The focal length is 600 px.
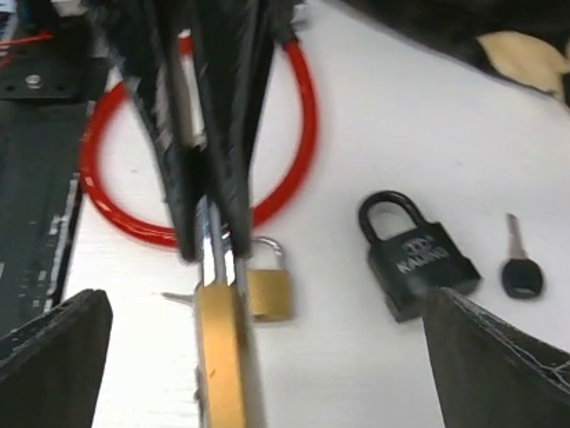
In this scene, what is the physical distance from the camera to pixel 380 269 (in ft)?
1.205

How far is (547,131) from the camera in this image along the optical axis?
44.7 centimetres

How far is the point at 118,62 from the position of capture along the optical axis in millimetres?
148

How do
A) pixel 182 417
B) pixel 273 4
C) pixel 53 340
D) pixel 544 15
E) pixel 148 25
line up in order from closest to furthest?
pixel 53 340 → pixel 148 25 → pixel 273 4 → pixel 182 417 → pixel 544 15

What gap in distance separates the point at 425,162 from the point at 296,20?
0.170 meters

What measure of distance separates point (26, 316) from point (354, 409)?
212mm

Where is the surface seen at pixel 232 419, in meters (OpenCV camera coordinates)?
(-0.012, 0.047, 0.134)

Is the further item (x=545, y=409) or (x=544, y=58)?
(x=544, y=58)

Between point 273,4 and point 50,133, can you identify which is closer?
point 273,4

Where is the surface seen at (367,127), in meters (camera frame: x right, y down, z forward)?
(0.062, -0.065, 0.451)

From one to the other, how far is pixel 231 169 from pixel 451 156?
306 millimetres

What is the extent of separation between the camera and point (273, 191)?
41.2cm

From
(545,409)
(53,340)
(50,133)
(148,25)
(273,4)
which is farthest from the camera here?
(50,133)

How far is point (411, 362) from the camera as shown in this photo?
35.6 cm

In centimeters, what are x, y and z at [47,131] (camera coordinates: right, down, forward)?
(-18.0, -6.2, 45.0)

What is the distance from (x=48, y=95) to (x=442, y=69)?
30.9 cm

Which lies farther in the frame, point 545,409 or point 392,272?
point 392,272

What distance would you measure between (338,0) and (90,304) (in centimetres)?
45.2

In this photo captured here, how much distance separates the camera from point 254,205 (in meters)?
0.416

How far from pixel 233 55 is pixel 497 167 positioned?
328 mm

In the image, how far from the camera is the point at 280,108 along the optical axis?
18.21 inches

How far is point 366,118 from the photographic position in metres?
0.457

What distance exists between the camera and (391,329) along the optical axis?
36.8 centimetres
